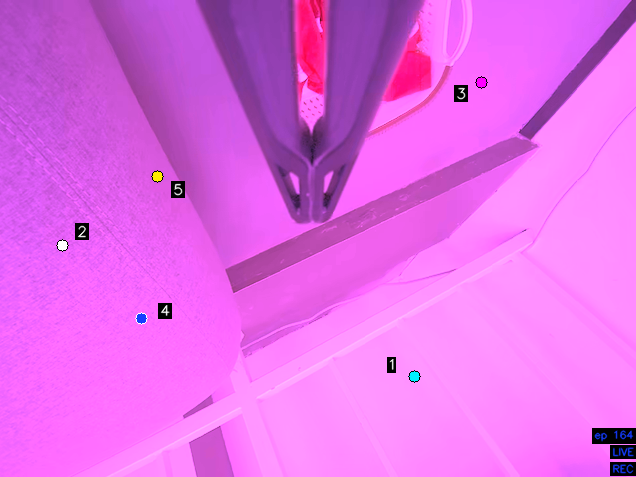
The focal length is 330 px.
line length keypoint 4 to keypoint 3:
0.827 metres
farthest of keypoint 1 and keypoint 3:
Keypoint 1
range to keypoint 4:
0.266 metres
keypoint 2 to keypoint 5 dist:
0.109 metres
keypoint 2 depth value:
0.191 metres
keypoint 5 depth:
0.282 metres
